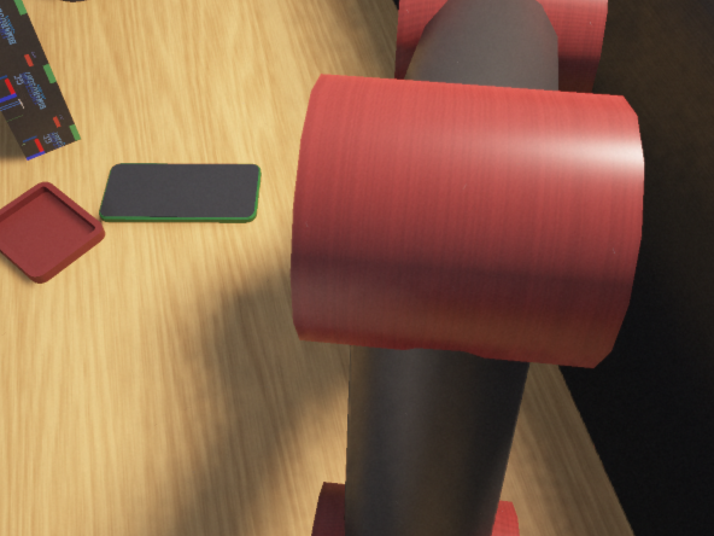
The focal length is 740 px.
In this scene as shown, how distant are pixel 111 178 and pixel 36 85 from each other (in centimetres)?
11.3

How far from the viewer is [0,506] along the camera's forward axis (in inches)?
22.73

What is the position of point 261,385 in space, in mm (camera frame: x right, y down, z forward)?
(-82, 101, 636)

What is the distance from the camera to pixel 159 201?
2.452 ft

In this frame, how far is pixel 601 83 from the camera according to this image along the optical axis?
0.651 meters

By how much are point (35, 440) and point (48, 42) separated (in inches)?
20.57

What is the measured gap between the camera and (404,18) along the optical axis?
422 millimetres

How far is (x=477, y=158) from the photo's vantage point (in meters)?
0.249

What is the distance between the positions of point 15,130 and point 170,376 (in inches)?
12.60

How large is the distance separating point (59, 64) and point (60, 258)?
0.303 meters

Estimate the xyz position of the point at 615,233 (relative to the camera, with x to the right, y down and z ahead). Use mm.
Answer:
(85, -11, 242)

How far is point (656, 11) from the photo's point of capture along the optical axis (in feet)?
1.804

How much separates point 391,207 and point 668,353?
1.532ft

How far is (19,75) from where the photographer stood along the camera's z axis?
71.8 centimetres

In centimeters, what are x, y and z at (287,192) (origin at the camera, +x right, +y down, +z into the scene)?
(-7.1, -7.8, 76.4)

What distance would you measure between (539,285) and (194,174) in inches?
22.69

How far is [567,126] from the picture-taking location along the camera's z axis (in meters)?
0.256

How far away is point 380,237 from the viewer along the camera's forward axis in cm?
25.0
